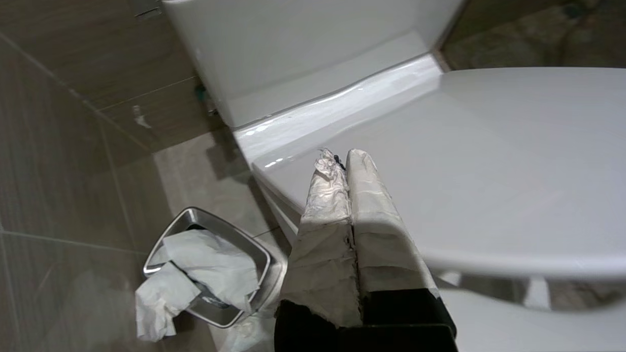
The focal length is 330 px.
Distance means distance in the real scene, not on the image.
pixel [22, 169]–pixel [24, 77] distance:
18.5 centimeters
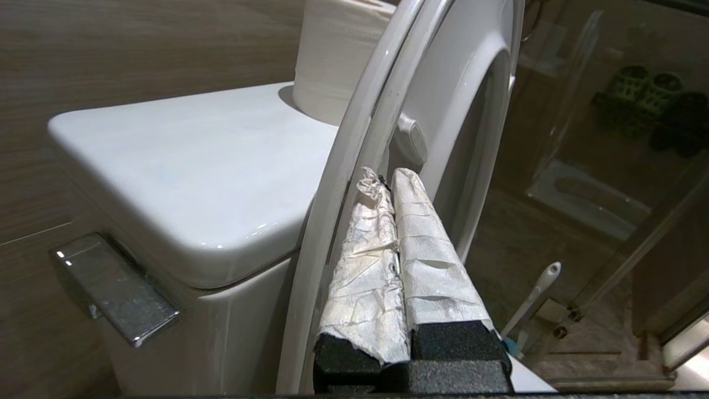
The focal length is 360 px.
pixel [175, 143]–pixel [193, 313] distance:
11.0 centimeters
